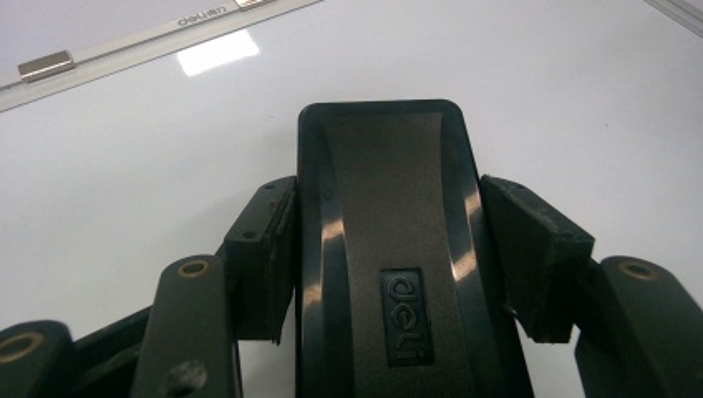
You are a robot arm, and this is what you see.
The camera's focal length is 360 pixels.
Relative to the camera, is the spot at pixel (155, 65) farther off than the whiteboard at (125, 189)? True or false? true
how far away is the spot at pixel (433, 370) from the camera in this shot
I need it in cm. 6.9 cm
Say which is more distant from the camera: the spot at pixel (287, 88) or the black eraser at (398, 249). the spot at pixel (287, 88)
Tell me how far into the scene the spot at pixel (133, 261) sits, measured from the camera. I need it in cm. 11.4 cm
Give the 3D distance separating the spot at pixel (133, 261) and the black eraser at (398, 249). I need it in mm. 87 mm
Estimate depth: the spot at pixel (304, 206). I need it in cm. 8.6 cm
